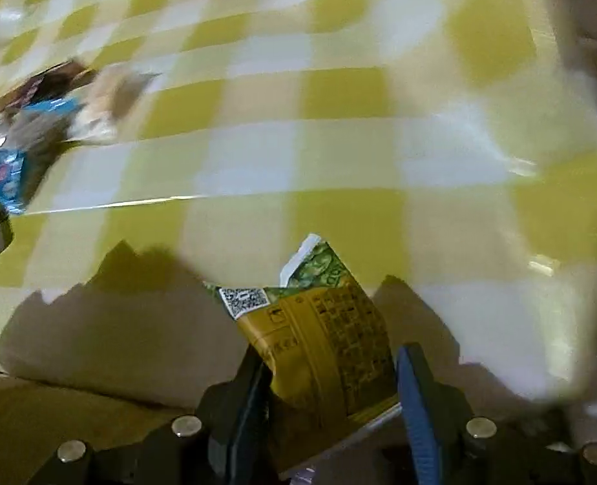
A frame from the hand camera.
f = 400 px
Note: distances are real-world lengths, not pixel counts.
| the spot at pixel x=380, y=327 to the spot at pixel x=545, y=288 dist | 9.2 centimetres |
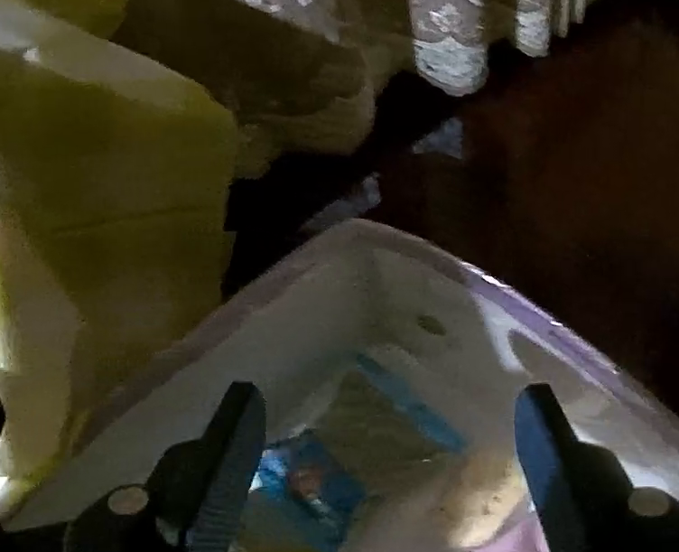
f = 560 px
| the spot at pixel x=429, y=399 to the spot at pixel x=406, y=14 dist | 75.6 centimetres |
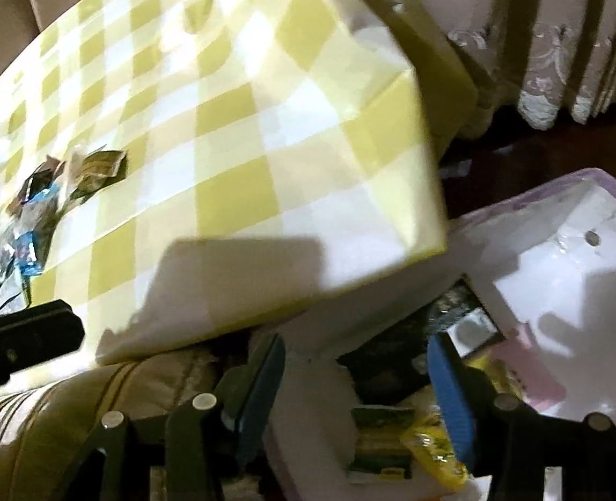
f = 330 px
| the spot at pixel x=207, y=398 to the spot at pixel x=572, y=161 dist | 121.9 centimetres |
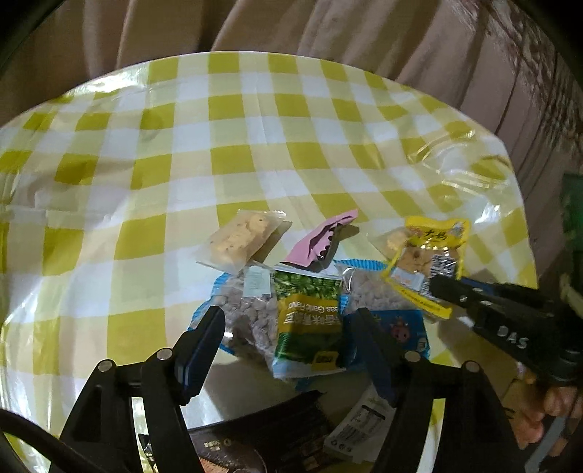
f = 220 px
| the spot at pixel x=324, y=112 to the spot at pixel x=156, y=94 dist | 29.8 centimetres |
